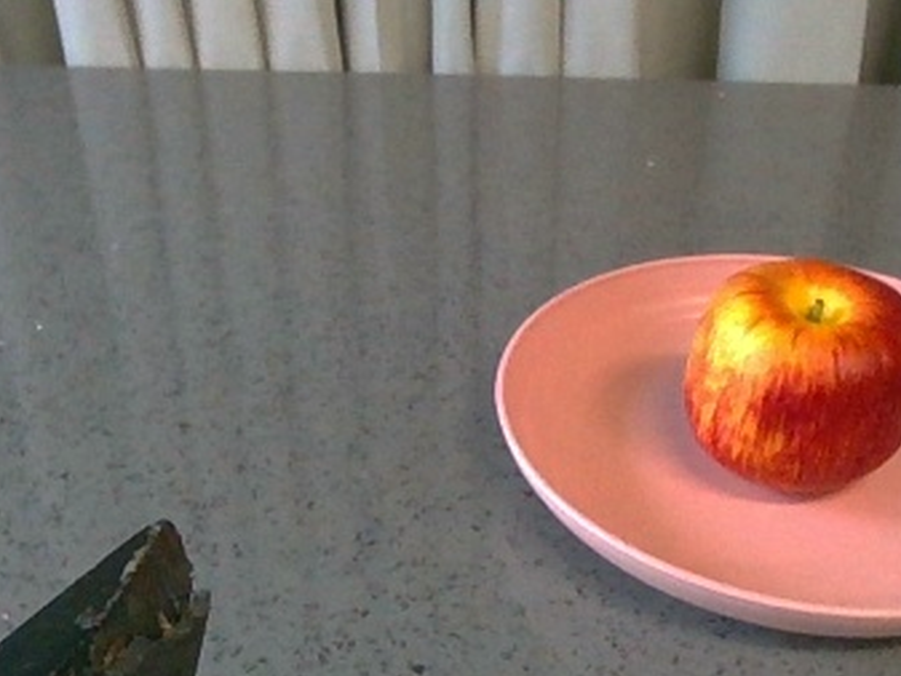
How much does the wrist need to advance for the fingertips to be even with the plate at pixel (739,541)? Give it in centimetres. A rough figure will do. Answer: Around 16 centimetres.
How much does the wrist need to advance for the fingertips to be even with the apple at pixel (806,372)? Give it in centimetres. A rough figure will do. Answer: Around 18 centimetres.
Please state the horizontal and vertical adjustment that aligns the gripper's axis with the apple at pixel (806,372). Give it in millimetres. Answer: 71 millimetres right; 96 millimetres down.
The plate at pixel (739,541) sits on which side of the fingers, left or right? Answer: Right.
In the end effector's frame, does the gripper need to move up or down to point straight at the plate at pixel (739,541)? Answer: Down.
